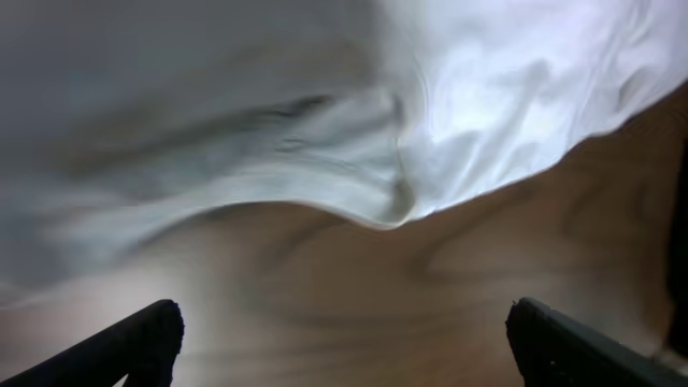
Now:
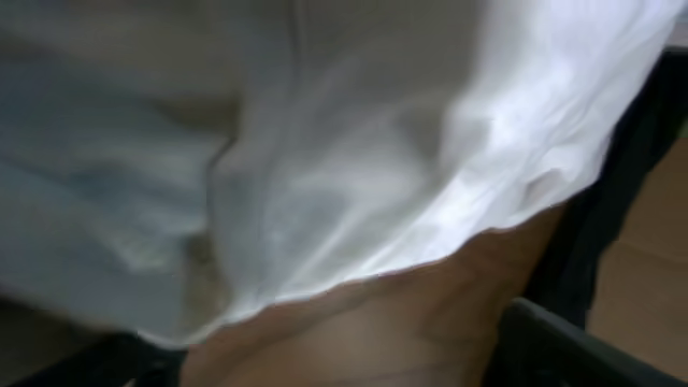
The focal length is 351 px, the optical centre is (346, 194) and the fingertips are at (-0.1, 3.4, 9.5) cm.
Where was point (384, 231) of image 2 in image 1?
[494, 153]
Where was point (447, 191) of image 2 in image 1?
[530, 115]
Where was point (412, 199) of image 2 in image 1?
[503, 129]
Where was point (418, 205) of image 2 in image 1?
[512, 130]
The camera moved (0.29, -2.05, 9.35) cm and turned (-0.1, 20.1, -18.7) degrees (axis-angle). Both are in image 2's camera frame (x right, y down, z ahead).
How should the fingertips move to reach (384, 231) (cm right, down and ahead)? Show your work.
Same point in image 1: (494, 153)
Lens distortion: small
Corrected for the turn = (494, 153) rotated by (0.1, -20.1, 18.7) degrees = (370, 182)
Parallax in y = 182 − 231 = -49 px
Pixels from centre = 182 − 194 = -12 px
Depth = (focal length × move down − pixels from centre × move ahead) / parallax = (351 × (-2.05) − (-12) × 9.35) / (-49) = (-719.55 − (-112.2)) / (-49) = -607.35 / (-49) = 12.4 cm
Right of the camera = (x − centre x) × depth / focal length = (384 − 346) × 12.4 / 351 = 1.3 cm
Down from the camera = (y − centre y) × depth / focal length = (231 − 194) × 12.4 / 351 = 1.3 cm
From the fingertips = (right, down, depth) − fingertips = (1.3, 1.3, 12.4) − (-0.1, 3.4, 9.5) = (1.4, -2.1, 2.9) cm
Between the fingers? no
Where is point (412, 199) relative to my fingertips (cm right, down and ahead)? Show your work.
Same point in image 1: (503, 129)
Lens distortion: small
Corrected for the turn = (503, 129) rotated by (0.1, -20.1, 18.7) degrees = (384, 164)
Parallax in y = 164 − 199 = -35 px
Pixels from centre = 164 − 194 = -30 px
Depth = (focal length × move down − pixels from centre × move ahead) / parallax = (351 × (-2.05) − (-30) × 9.35) / (-35) = (-719.55 − (-280.5)) / (-35) = -439.05 / (-35) = 12.5 cm
Right of the camera = (x − centre x) × depth / focal length = (412 − 346) × 12.5 / 351 = 2.4 cm
Down from the camera = (y − centre y) × depth / focal length = (199 − 194) × 12.5 / 351 = 0.2 cm
From the fingertips = (right, down, depth) − fingertips = (2.4, 0.2, 12.5) − (-0.1, 3.4, 9.5) = (2.5, -3.2, 3.0) cm
Between the fingers? no
